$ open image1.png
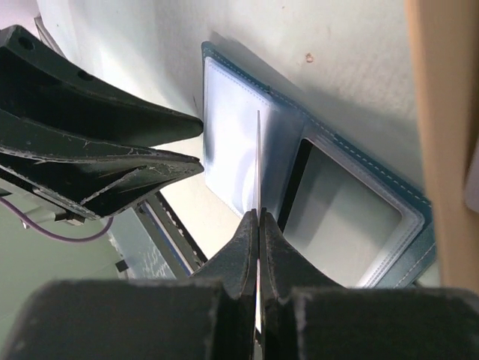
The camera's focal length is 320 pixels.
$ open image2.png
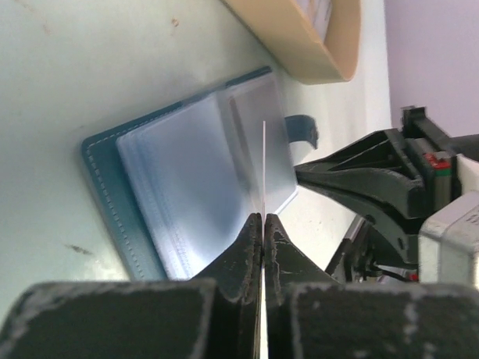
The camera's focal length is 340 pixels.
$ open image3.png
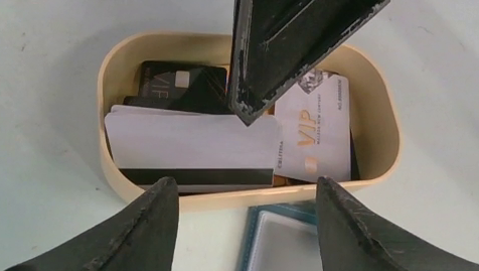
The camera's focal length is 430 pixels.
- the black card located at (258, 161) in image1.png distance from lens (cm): 17.2
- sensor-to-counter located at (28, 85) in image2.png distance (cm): 11.9
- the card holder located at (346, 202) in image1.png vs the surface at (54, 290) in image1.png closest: surface at (54, 290) in image1.png
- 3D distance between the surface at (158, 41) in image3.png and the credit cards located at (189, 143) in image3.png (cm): 6.7
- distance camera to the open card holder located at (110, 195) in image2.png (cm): 14.4
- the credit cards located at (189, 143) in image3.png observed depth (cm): 23.8
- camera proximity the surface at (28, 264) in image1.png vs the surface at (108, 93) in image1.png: surface at (108, 93) in image1.png
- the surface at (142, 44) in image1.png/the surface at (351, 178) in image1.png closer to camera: surface at (351, 178) in image1.png
